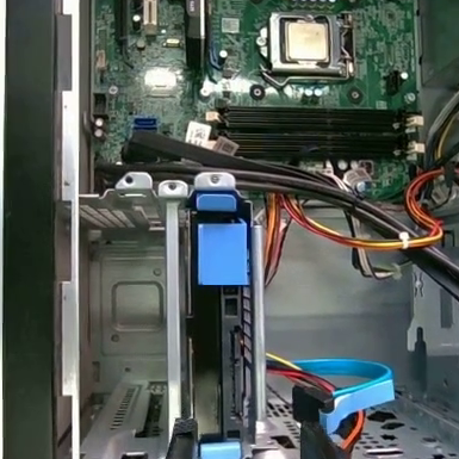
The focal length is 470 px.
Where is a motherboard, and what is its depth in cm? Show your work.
Pixel: (274, 61)
Opposite edges: (93, 79), (416, 79)
Apparent size = 416 - 93 = 323 px
Real size ≈ 24.4 cm
Depth = focal length × real size / apparent size = 470 × 24.4 / 323 = 35.5 cm
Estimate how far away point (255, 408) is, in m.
0.207
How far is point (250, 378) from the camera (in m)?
0.206
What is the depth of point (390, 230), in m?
0.281
